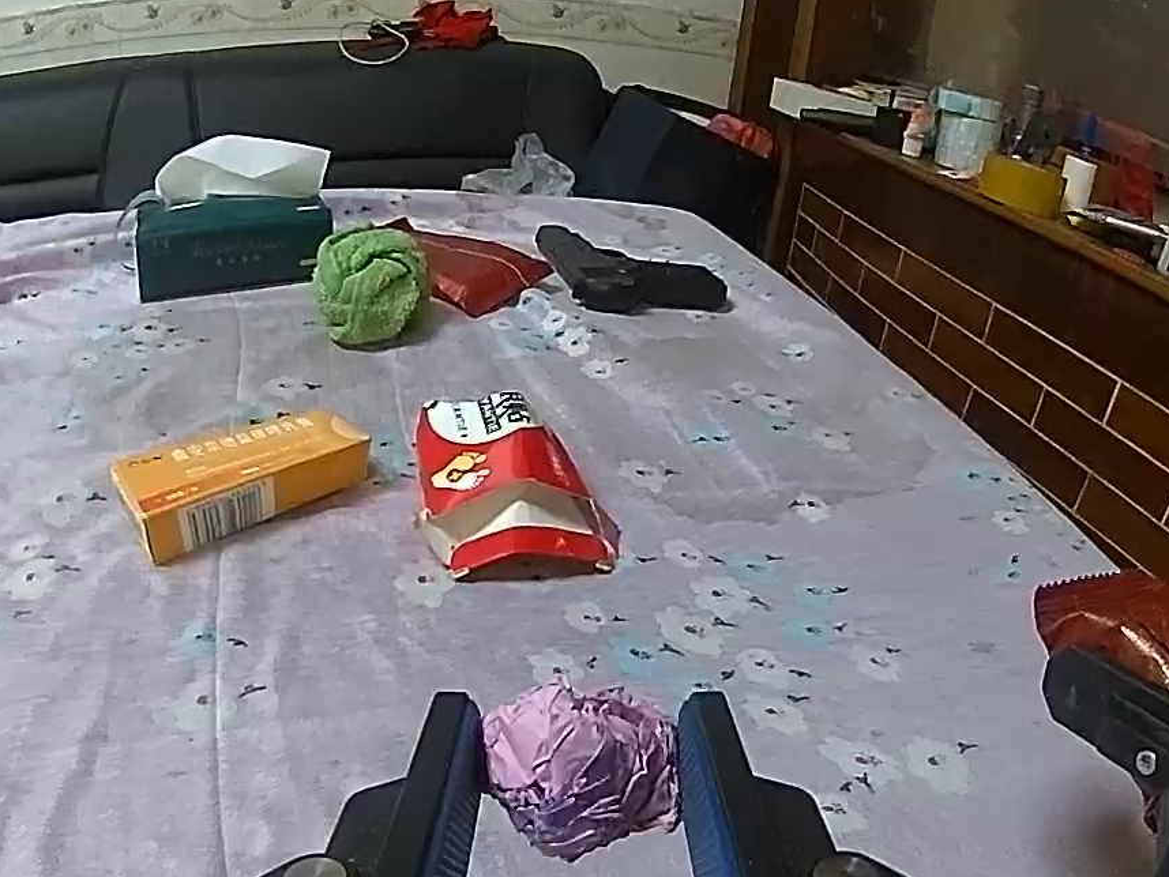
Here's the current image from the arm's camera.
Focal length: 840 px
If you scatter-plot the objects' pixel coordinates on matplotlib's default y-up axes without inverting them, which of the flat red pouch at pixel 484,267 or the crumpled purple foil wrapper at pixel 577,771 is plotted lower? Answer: The flat red pouch
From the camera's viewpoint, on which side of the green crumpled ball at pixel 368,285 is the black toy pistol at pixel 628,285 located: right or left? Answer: Right
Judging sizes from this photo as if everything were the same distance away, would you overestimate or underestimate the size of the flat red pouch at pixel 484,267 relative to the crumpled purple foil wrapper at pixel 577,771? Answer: Underestimate
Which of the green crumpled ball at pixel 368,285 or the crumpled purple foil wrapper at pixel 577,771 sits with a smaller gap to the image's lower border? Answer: The crumpled purple foil wrapper
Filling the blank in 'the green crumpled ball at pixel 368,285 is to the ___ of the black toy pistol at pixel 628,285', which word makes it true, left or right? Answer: Left
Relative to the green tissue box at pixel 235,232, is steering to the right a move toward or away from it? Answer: Away from
